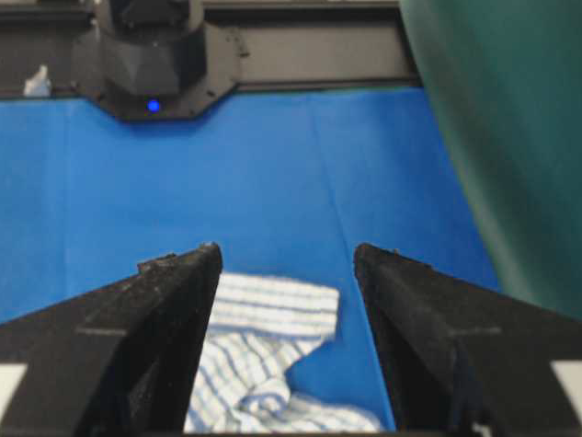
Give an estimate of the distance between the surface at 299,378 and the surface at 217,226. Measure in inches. roughly 6.8 inches
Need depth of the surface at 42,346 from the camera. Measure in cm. roughly 8.2 centimeters
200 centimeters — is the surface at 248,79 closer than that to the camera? yep
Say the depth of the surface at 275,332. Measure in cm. roughly 54.0 centimeters
